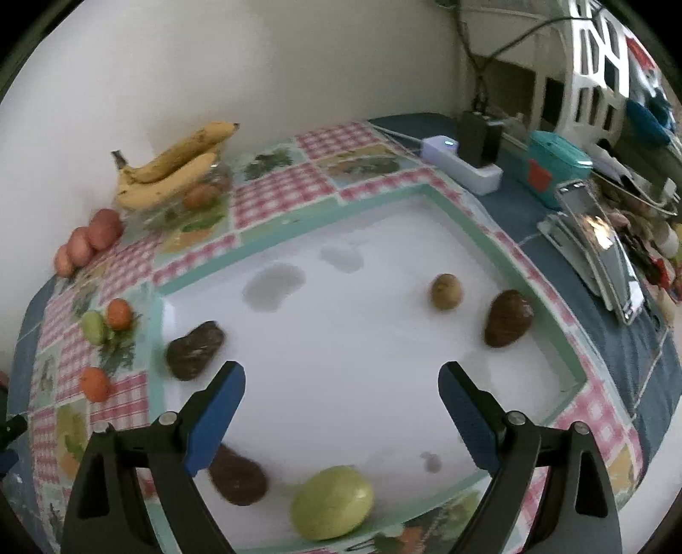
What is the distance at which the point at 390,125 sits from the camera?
16.42 inches

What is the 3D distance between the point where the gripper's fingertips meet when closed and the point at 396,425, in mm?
64

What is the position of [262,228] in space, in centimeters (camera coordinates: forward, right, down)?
(27.0, -8.4, -7.0)

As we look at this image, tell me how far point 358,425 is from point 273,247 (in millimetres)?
169

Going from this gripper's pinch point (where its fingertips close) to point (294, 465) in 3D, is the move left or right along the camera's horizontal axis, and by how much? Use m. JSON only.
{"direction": "left", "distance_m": 0.031}

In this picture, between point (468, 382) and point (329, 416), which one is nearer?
point (468, 382)

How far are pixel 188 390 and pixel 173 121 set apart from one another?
452 mm

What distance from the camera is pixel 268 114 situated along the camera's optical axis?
1.270 feet

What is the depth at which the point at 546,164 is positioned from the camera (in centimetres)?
22.0

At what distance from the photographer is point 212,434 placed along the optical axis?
74 mm

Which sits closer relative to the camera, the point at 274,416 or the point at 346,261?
the point at 274,416

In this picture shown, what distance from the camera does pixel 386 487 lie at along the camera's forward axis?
0.128 m

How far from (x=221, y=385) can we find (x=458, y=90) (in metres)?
0.681

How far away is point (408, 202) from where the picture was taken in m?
0.250

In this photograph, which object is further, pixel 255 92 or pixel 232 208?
pixel 255 92

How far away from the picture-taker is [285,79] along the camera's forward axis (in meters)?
0.345

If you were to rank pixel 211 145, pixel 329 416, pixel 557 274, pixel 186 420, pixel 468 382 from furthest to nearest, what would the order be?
pixel 211 145
pixel 557 274
pixel 329 416
pixel 468 382
pixel 186 420

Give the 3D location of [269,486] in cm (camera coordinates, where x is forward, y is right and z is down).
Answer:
(13.5, -4.7, 13.0)

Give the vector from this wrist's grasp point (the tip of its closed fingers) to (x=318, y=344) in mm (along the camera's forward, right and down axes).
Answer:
(62, -17, 2)

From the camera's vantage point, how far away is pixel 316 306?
0.210 meters

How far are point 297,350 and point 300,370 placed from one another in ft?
0.052

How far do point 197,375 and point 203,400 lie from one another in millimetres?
116

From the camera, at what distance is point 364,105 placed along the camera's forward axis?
42.4 centimetres

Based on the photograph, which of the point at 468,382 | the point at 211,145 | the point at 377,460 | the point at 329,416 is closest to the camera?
the point at 468,382

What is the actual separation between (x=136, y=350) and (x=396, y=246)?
11.39 inches

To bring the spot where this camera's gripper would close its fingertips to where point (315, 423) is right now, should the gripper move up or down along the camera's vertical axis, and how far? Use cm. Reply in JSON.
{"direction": "down", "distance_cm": 5.1}

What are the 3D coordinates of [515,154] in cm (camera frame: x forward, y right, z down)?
(33.4, 30.9, -24.3)
